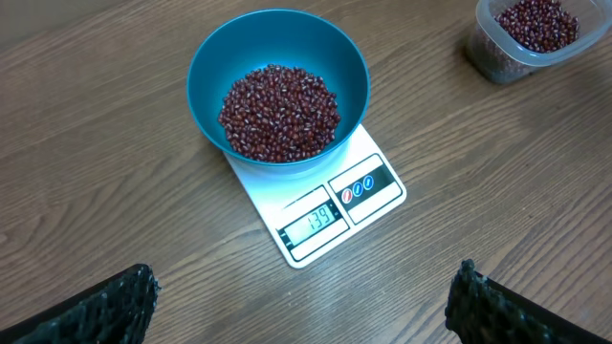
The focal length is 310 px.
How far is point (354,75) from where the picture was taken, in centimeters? 31.4 centimeters
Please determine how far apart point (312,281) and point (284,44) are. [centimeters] 25.7 centimeters
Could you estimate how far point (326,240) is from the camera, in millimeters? 325 millimeters
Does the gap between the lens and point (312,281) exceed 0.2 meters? yes
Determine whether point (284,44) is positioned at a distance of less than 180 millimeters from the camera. no
